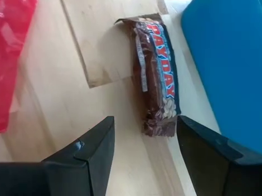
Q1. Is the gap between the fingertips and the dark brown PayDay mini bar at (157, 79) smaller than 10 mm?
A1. no

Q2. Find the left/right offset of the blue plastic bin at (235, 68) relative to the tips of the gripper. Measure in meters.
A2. Maybe 0.061 m right.

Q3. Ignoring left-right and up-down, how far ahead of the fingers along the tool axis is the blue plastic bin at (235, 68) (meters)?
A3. About 0.030 m.

